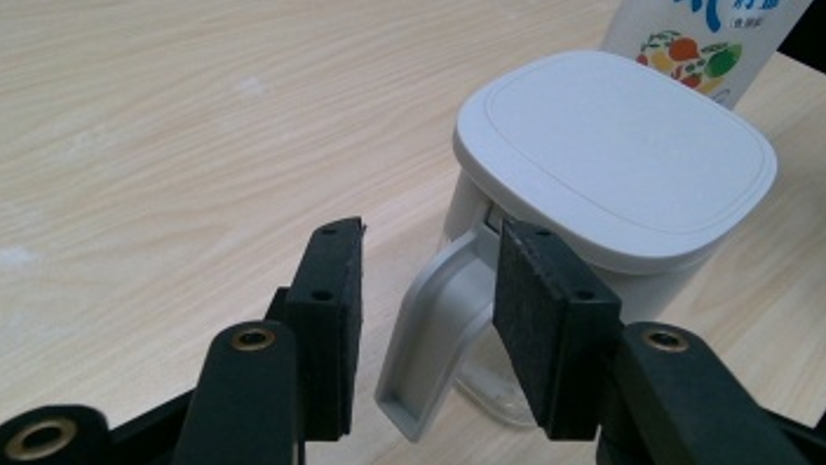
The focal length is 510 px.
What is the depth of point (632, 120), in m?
0.144
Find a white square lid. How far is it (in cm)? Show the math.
Location: (597, 149)
Endpoints: (491, 83), (729, 229)
Span in the image = √((729 − 491)² + (229 − 83)²) = 279 px
Real span ≈ 7.3 cm
Distance from the camera = focal length × real span / span in the image = 510 × 7.3 / 279 = 13.3 cm
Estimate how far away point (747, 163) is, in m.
0.137
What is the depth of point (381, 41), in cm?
38.3
